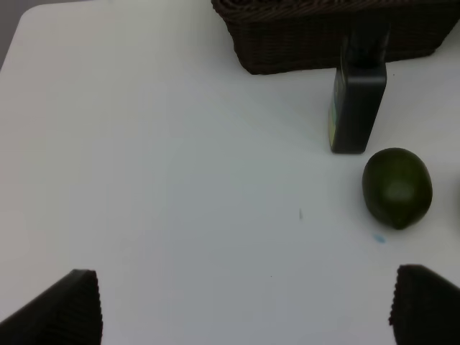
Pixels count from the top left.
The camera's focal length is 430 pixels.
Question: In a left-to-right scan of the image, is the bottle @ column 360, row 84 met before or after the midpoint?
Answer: After.

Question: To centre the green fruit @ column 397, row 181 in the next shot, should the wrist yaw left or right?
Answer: Right.

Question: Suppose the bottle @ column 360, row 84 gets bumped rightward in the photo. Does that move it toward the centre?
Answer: No.

